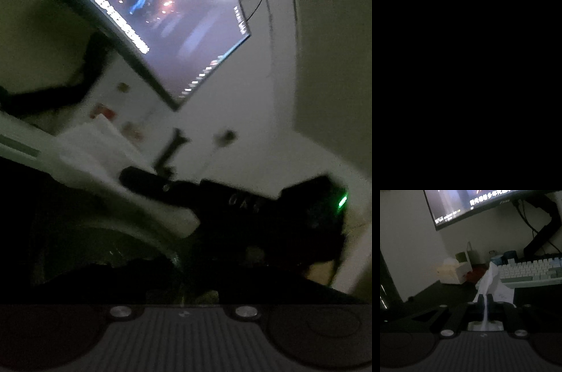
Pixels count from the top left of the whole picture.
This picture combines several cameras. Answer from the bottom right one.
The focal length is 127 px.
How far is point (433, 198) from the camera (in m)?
0.42
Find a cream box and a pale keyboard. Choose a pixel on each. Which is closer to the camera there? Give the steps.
Cream box: at (454, 273), depth ~ 50.6 cm
Pale keyboard: at (534, 271), depth ~ 36.5 cm
Comparison: 36.5 < 50.6
Answer: pale keyboard
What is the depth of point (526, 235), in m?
0.57
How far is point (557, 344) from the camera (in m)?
0.04
